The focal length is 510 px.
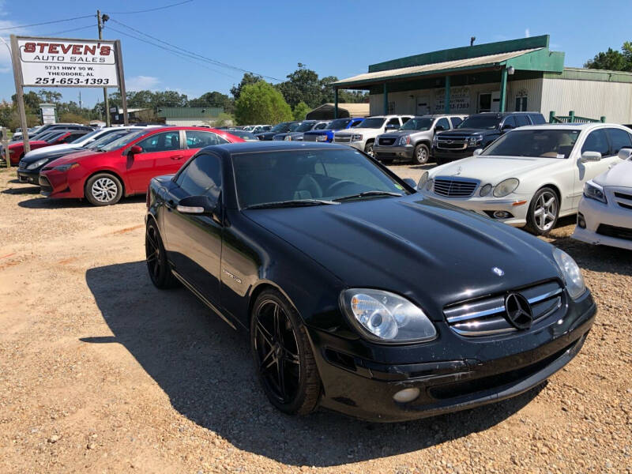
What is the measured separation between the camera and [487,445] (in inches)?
103

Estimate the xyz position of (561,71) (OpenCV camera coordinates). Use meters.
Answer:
(12.81, -8.64, 26.39)

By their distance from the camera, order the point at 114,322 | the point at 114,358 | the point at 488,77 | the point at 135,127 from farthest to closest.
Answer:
the point at 488,77 → the point at 135,127 → the point at 114,322 → the point at 114,358

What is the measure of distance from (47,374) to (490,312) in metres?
2.94

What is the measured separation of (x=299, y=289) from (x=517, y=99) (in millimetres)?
29271

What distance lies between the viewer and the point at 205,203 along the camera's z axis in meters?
3.65

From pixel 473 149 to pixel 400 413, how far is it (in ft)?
44.5

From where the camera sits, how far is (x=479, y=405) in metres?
2.45

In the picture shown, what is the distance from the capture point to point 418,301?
97.2 inches

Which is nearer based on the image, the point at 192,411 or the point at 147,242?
the point at 192,411

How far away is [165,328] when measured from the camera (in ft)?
13.9

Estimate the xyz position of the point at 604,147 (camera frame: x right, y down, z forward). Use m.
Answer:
(4.43, -1.38, 7.75)

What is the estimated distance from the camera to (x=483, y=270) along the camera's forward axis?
269cm

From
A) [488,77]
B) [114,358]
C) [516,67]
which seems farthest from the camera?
[488,77]

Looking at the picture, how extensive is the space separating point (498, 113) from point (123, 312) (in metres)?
14.3

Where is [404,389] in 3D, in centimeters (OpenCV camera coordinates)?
(41, 70, 232)

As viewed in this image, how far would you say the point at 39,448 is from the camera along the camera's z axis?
8.82 feet

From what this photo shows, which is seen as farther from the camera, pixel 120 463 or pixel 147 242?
pixel 147 242

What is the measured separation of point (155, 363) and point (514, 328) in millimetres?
2444

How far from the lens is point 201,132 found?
11039 mm

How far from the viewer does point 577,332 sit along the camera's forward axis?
280 cm

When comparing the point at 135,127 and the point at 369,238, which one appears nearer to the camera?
the point at 369,238

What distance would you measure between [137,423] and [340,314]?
55.2 inches
